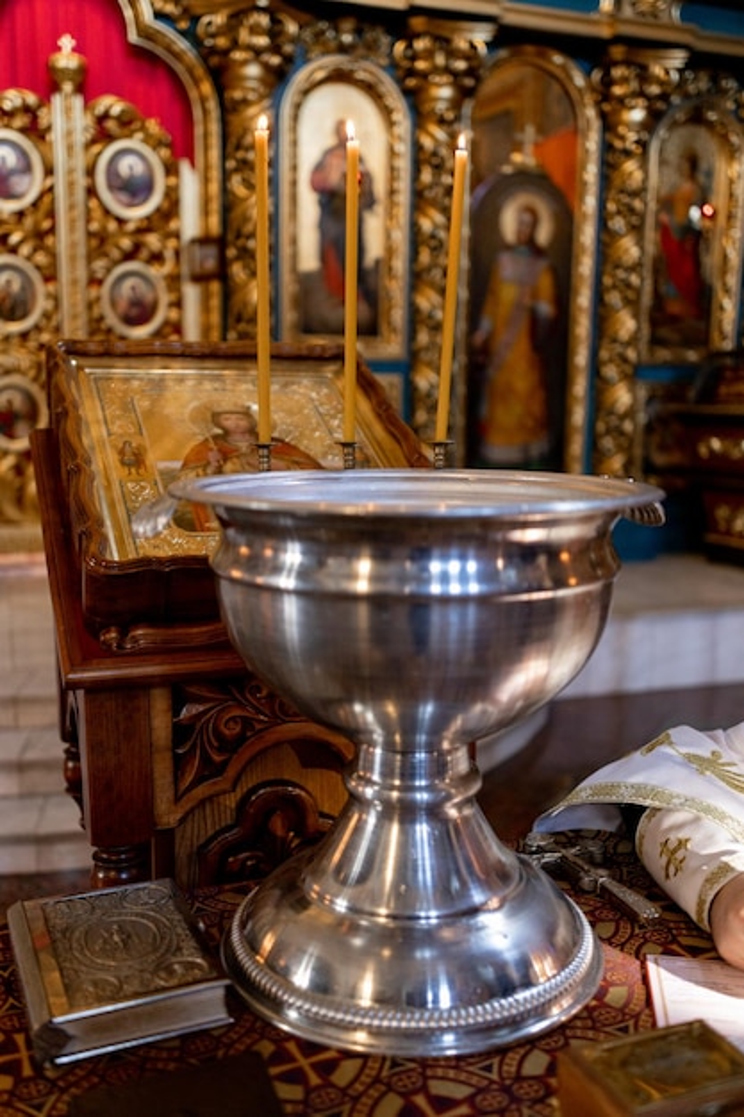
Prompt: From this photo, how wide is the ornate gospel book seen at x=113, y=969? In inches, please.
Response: Approx. 5.4 inches

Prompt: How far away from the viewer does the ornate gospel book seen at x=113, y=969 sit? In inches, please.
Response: Approx. 55.6 inches

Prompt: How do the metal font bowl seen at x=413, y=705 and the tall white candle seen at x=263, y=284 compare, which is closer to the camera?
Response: The metal font bowl

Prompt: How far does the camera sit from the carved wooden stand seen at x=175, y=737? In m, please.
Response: Approx. 1.763 meters

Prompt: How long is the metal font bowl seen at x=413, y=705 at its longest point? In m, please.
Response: Approx. 0.475 meters

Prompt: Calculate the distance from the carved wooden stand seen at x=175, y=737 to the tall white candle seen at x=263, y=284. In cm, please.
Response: Approx. 49.9 centimeters

